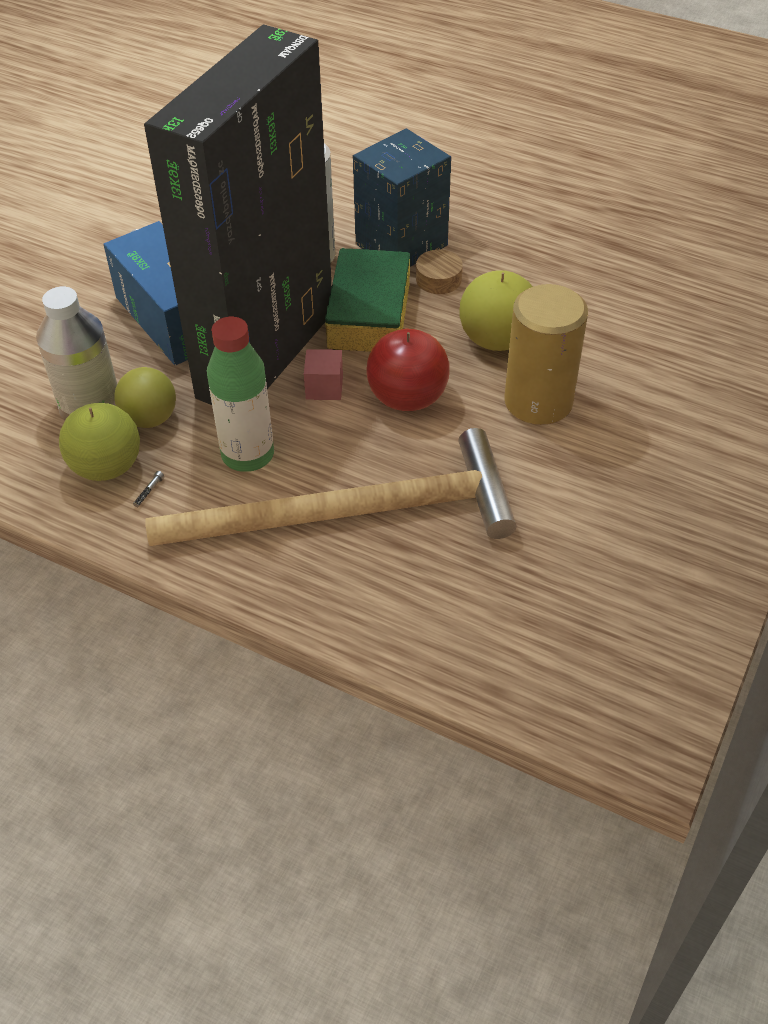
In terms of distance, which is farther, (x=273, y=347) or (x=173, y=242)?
(x=273, y=347)

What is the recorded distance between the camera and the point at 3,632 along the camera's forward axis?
172.3 centimetres

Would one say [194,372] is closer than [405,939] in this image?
Yes

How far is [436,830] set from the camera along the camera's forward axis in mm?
1522

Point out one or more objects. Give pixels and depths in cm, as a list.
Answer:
- hammer (355, 502): 102.4 cm
- box (402, 195): 118.2 cm

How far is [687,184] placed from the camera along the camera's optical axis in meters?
1.354

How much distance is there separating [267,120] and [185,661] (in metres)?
0.924

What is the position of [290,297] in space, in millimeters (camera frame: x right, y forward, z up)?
(-89, 1116, 204)

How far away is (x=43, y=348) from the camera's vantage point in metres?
1.049

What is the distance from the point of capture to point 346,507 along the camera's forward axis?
1.024 meters

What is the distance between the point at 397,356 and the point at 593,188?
426 millimetres

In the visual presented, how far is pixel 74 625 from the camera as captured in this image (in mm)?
1730

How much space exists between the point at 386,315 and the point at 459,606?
0.328m

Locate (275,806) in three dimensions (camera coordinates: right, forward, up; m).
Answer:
(-0.143, 1.545, -0.388)

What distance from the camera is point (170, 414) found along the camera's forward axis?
110.0 centimetres

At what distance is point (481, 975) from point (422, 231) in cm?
87.1

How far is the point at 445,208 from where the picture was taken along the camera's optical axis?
1.243m

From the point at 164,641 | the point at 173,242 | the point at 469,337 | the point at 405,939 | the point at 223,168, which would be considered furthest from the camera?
the point at 164,641
